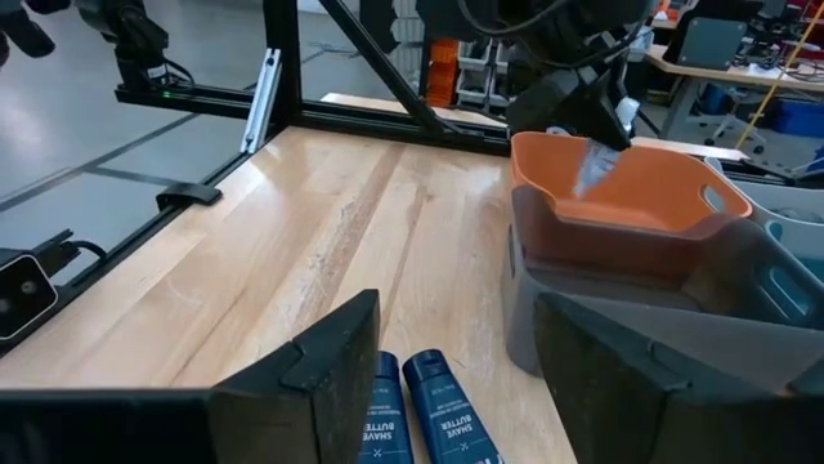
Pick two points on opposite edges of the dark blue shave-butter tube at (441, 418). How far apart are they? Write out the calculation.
Physical size ~ 3.1 cm
Edges: (422, 430), (469, 403)
Size in pixels = sqrt((469 - 422)**2 + (430 - 403)**2) = 54 px
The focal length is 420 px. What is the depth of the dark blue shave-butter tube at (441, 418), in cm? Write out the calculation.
Distance = focal length * physical size / size in pixels = 420 * 3.1 / 54 = 24.1 cm
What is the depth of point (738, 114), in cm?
329.2
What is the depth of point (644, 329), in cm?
24.2
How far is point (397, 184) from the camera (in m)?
0.500
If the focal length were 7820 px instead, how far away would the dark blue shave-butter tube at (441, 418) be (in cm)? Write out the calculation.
Distance = focal length * physical size / size in pixels = 7820 * 3.1 / 54 = 448.9 cm
